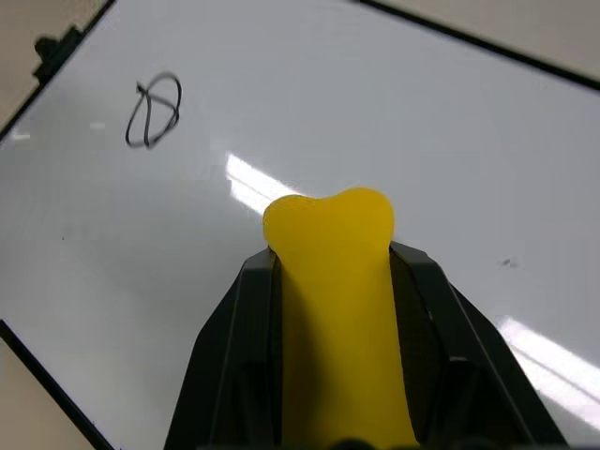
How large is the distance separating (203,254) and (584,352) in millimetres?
121

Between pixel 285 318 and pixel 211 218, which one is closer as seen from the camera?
pixel 285 318

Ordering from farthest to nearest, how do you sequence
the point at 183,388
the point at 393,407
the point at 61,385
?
1. the point at 61,385
2. the point at 393,407
3. the point at 183,388

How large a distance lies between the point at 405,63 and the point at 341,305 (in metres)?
0.096

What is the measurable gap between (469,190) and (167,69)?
13.2 cm

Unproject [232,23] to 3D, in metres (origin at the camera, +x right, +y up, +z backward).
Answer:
(-0.027, 0.086, -0.159)

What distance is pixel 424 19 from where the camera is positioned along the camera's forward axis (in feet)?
0.456

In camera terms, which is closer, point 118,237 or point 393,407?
point 393,407

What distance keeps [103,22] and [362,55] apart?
0.422 ft

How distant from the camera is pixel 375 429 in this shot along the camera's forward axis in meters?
0.081

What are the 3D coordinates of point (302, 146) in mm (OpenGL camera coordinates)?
(3, 28, -137)

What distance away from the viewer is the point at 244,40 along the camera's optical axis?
156mm

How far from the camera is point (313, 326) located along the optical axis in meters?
0.087

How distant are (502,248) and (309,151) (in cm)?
7.1

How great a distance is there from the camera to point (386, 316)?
8.7cm

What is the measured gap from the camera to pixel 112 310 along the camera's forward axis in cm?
13.8

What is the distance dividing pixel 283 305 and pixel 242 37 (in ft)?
0.395

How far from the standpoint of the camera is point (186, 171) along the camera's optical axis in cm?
14.6

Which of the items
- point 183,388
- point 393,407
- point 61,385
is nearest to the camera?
point 183,388

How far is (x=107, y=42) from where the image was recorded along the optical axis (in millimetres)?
174

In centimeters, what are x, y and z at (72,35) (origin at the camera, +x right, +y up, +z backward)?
(-10.9, 9.2, -18.0)

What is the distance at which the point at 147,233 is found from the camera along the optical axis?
143mm
